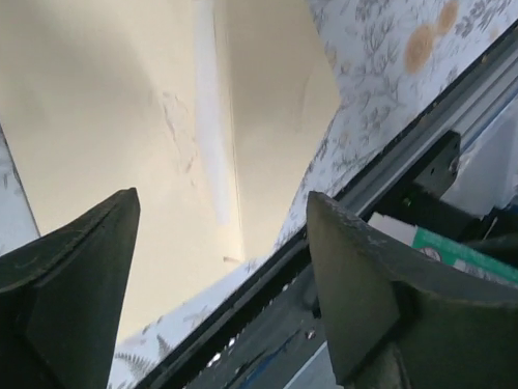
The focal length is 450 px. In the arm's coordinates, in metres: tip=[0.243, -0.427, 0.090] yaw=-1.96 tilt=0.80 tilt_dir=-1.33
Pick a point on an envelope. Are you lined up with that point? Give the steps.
Envelope: pixel (146, 44)
Spot straight below the gripper: (118, 132)
Error right in the picture ≈ 0.017 m
Error up in the picture ≈ 0.037 m
Picture right, in the arm's axes = (cos(yaw), sin(yaw)) = (cos(-1.96), sin(-1.96)) = (-0.379, -0.925)
Picture up, in the arm's axes = (-sin(yaw), cos(yaw)) = (0.925, -0.379)
Move = error right × picture right + error up × picture up = 0.017 × (-0.379, -0.925) + 0.037 × (0.925, -0.379) = (0.028, -0.030) m
New position = tip + move = (0.243, -0.427) + (0.028, -0.030) = (0.271, -0.457) m
Distance to move = √(0.028² + (-0.030)²) = 0.041 m
Lined up (within 0.02 m)? 0.041 ≥ 0.02, so no
